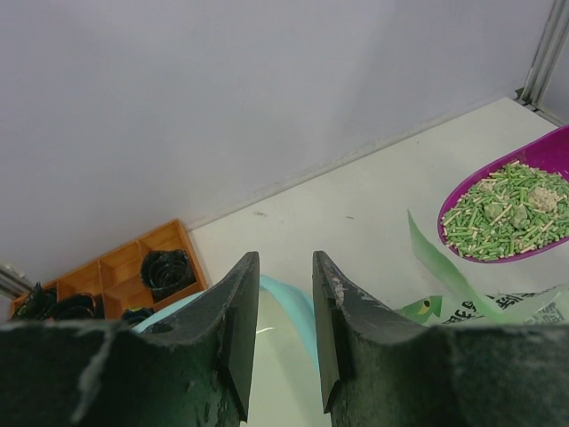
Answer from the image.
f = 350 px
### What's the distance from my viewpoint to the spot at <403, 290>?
22 in.

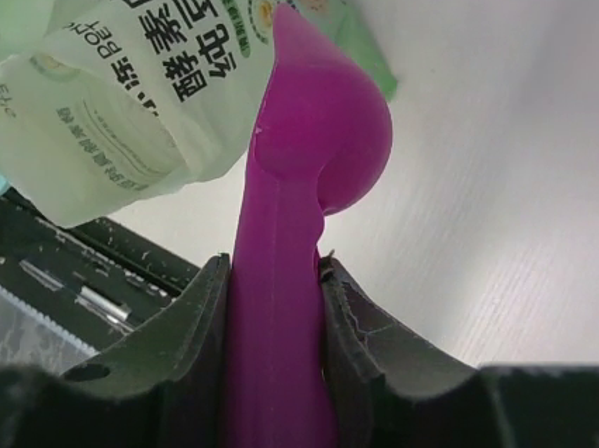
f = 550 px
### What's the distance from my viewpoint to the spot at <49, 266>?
25 in.

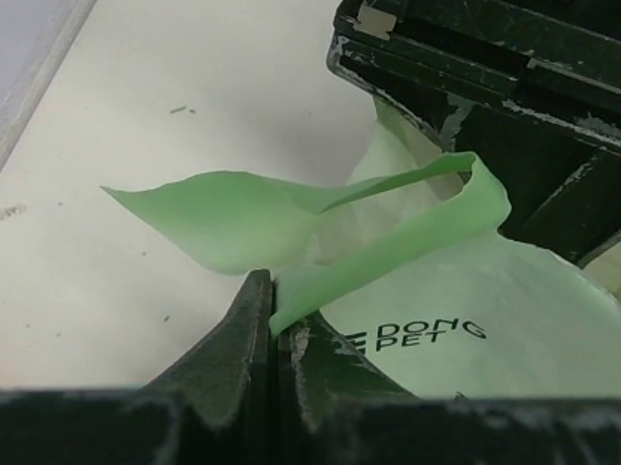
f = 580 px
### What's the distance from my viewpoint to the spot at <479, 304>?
6 in.

